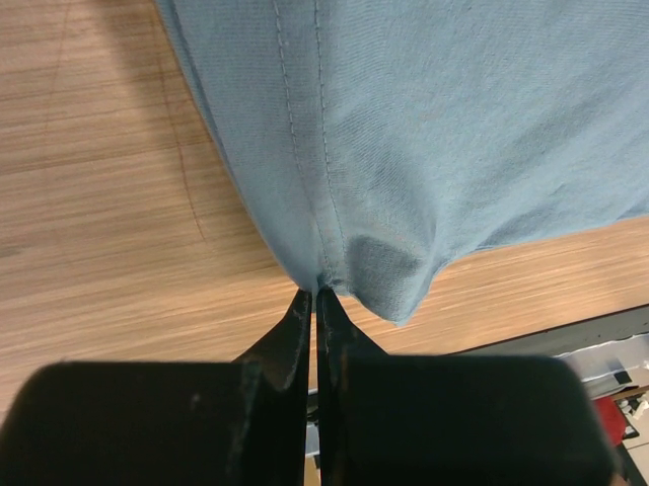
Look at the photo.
What's the z-distance of the spot at pixel (155,178) from the camera?
A: 6.6 centimetres
B: 3.0 centimetres
C: 4.5 centimetres
D: 9.7 centimetres
D
How much more distant than the spot at pixel (173,82) is the spot at pixel (610,65)?
2.3 centimetres
Please give distance of the spot at pixel (610,65) from the spot at pixel (173,82).
A: 5.4 centimetres
B: 2.8 centimetres
C: 1.4 centimetres
D: 10.7 centimetres
D
